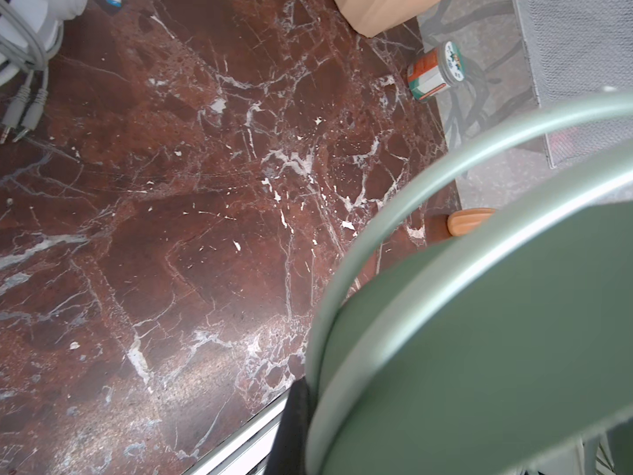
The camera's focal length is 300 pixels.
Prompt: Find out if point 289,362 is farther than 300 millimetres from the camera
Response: Yes.

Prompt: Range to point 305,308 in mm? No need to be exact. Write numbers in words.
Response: Four hundred four millimetres.

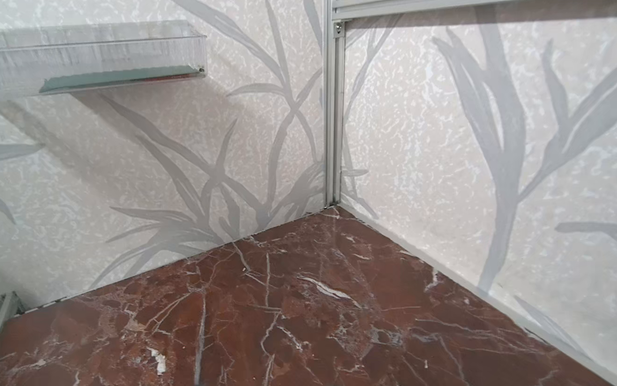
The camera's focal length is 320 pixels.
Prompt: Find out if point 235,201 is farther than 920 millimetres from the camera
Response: No.

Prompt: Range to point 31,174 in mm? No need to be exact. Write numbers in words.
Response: Four hundred ninety-one millimetres.

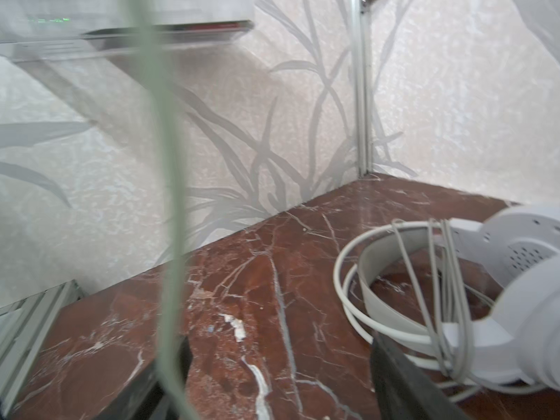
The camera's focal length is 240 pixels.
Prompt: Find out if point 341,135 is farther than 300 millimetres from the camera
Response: Yes.

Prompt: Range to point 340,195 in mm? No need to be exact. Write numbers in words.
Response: Five hundred forty-five millimetres.

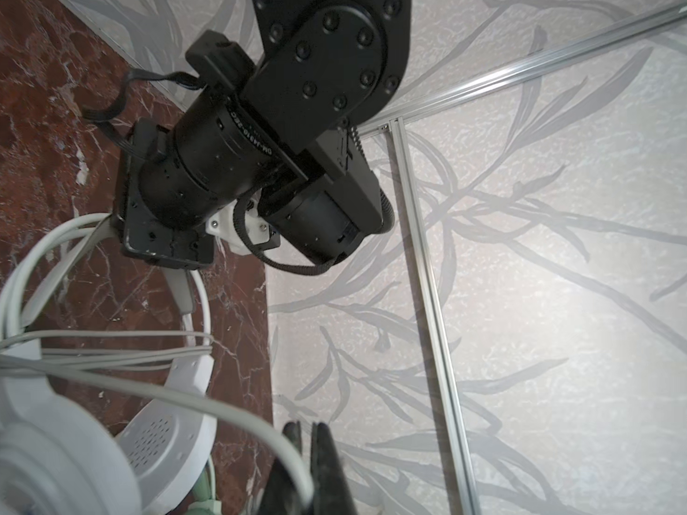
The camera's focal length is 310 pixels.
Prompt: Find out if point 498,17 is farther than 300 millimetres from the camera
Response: Yes.

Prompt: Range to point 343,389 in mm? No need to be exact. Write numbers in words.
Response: Seven hundred twenty-three millimetres.

